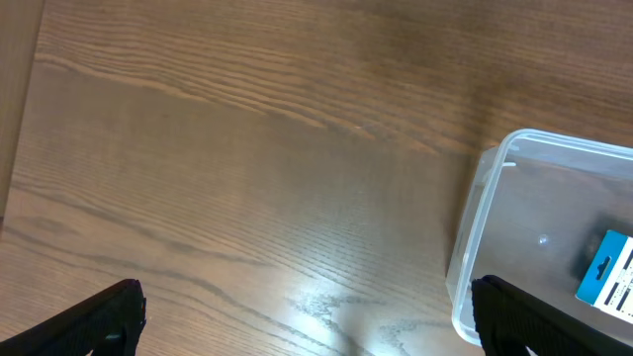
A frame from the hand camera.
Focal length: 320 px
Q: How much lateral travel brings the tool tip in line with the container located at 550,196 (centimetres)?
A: Right by 25.1 cm.
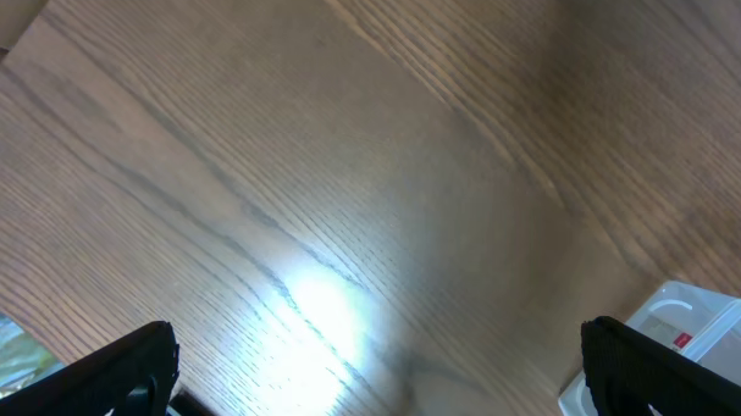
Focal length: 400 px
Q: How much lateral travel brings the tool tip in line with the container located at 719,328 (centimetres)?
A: Right by 23.1 cm.
